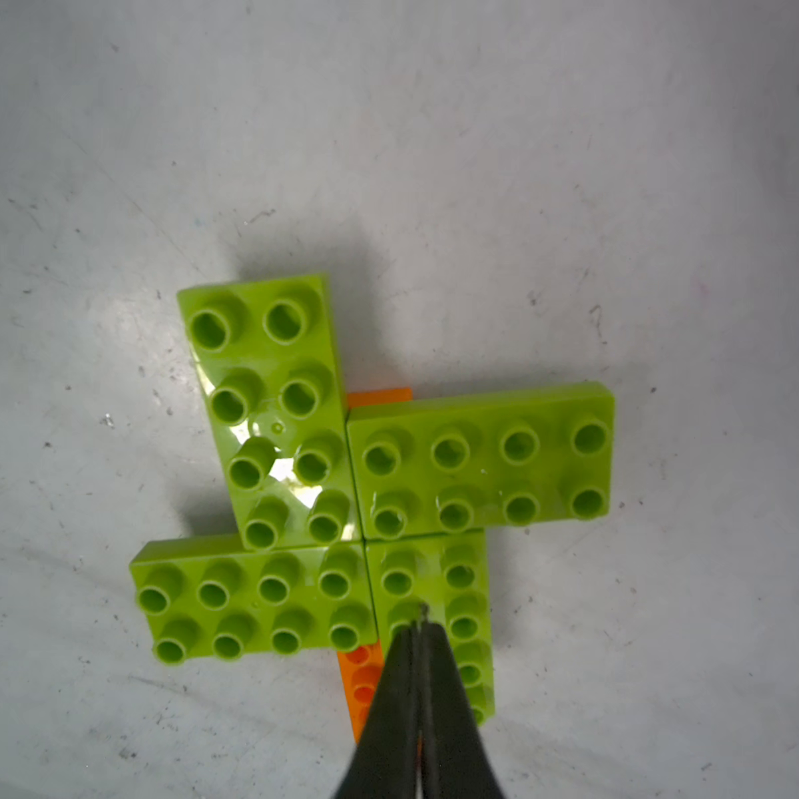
Input: Suppose the gripper extends 2.9 in forward. Do the fingertips end up beyond the point level with the green brick near (x=258, y=328)? Reply YES or NO.
Output: YES
Input: The green brick near (x=258, y=328) is the target. Which way does the lime-green lego brick near (x=489, y=459) have to move in the image to reach it, right or left?
Output: left
Input: Is it true that advancing the gripper 2 in would make its fingertips overshoot the lime-green lego brick near (x=489, y=459)? Reply YES or NO.
Output: YES
